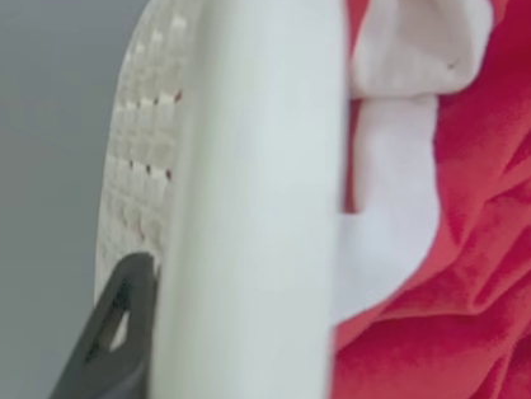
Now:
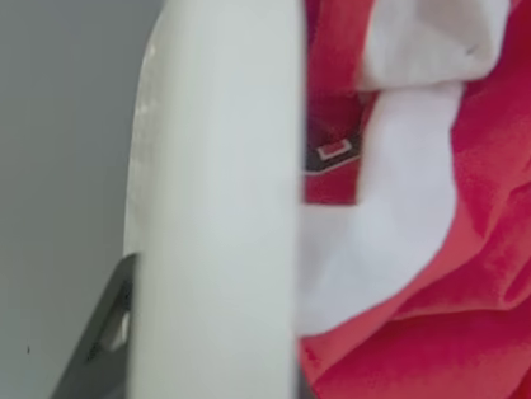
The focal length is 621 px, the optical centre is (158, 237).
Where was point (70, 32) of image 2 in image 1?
[28, 41]
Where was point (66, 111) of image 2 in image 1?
[25, 79]
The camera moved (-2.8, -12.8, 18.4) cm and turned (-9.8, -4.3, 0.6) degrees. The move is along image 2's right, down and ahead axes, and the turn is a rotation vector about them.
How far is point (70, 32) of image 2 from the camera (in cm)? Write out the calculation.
In image 1: (28, 41)
Lens distortion: small
Corrected for the turn = (28, 41) rotated by (9.8, 4.3, -0.6) degrees = (66, -79)
Disparity in y = -79 - 32 = -111 px
Pixels from centre = -79 - 237 = -316 px
Depth = (focal length * move down - pixels from centre * move ahead) / disparity = (621 * (-12.8) - (-316) * 18.4) / (-111) = (-7948.8 - (-5814.4)) / (-111) = -2134.4 / (-111) = 19.2 cm
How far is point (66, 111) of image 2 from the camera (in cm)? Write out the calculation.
In image 1: (25, 79)
Lens distortion: small
Corrected for the turn = (25, 79) rotated by (9.8, 4.3, -0.6) degrees = (64, -36)
Disparity in y = -36 - 111 = -147 px
Pixels from centre = -36 - 237 = -273 px
Depth = (focal length * move down - pixels from centre * move ahead) / disparity = (621 * (-12.8) - (-273) * 18.4) / (-147) = (-7948.8 - (-5023.2)) / (-147) = -2925.6 / (-147) = 19.9 cm
